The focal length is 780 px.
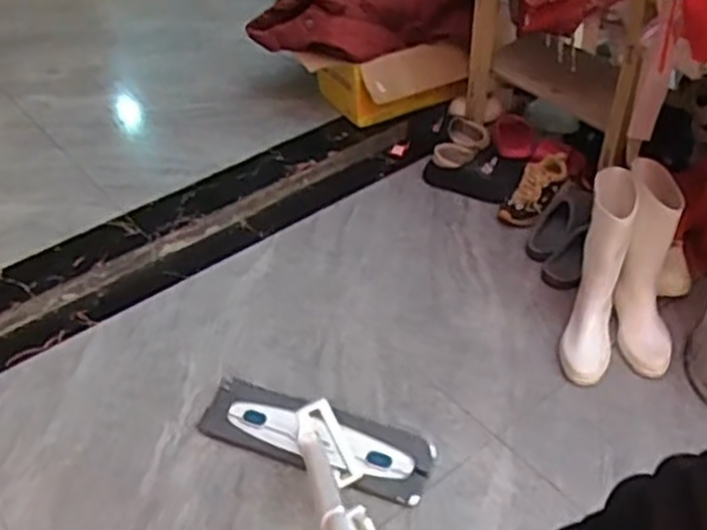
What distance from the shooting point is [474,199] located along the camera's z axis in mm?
2045

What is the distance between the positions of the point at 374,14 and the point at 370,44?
0.427 ft

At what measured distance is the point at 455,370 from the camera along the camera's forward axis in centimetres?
162.0

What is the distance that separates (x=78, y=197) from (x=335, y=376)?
915 millimetres

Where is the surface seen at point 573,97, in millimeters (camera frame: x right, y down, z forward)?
(608, -465, 2139)

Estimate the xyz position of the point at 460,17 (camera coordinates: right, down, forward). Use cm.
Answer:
(30.9, -71.3, 223.1)

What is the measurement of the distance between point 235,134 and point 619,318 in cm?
113.1

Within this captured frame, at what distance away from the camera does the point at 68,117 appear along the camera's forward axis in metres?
2.327

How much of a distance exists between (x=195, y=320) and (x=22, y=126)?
40.98 inches

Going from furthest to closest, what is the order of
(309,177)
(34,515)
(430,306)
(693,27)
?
1. (309,177)
2. (430,306)
3. (34,515)
4. (693,27)

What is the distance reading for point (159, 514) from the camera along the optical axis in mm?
1416

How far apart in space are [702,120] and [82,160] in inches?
62.83

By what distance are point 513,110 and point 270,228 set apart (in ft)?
2.677

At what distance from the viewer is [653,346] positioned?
1.582 metres

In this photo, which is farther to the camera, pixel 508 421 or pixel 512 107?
pixel 512 107

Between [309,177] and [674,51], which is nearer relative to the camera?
[674,51]

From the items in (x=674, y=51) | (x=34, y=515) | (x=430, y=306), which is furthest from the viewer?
(x=430, y=306)

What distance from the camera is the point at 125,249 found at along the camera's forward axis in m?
1.901

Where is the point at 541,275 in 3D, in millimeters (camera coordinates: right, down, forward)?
(447, 25, 1842)

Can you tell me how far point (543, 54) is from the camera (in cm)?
204.2

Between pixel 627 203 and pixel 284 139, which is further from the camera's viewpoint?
pixel 284 139

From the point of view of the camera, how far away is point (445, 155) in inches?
82.89

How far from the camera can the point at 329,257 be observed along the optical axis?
1.893m
